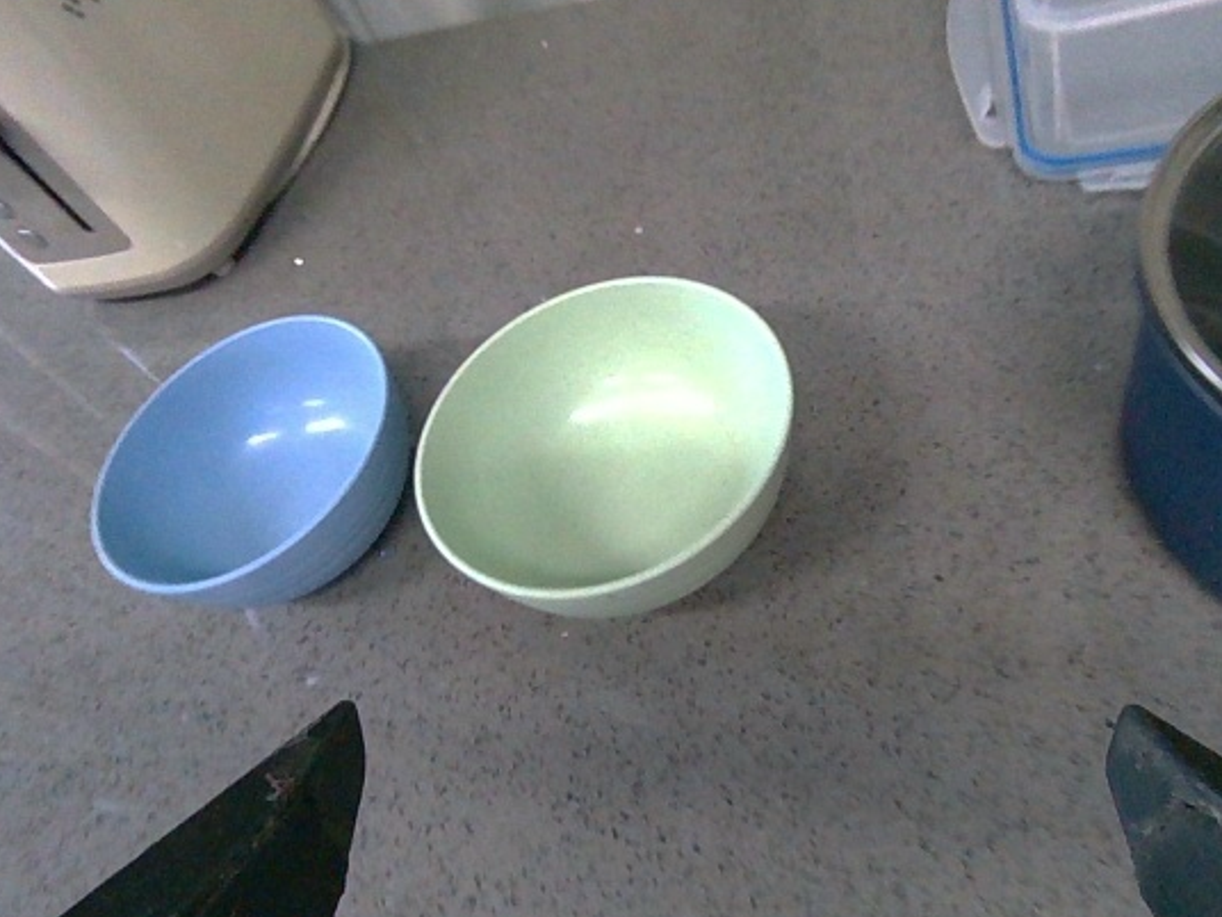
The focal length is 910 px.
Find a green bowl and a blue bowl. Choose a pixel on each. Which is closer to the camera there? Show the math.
Green bowl: pixel (605, 445), depth ≈ 35.4 cm
Blue bowl: pixel (251, 459), depth ≈ 40.3 cm
Depths: 35.4 < 40.3
Answer: green bowl
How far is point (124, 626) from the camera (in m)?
0.39
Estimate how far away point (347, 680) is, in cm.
34.3
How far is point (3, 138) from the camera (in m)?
0.43
